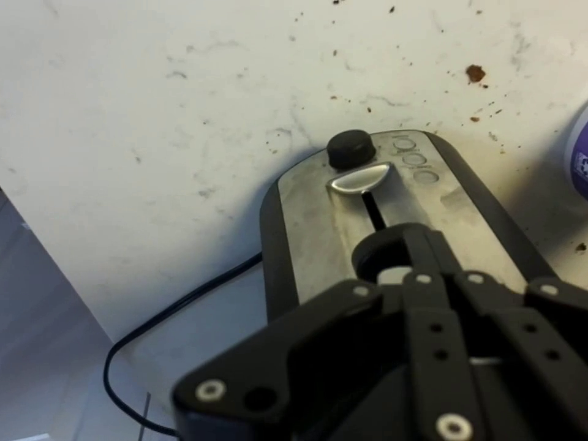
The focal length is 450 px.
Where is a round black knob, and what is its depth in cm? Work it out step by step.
Location: (350, 146)
Opposite edges: (328, 156), (371, 142)
Span in pixels = √((371 - 328)² + (156 - 142)²) = 45 px
True span ≈ 2.7 cm
Distance = focal length · true span / span in pixels = 450 · 2.7 / 45 = 27.0 cm
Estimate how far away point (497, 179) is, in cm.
35.1
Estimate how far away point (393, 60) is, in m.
0.285
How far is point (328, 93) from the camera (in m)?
0.288
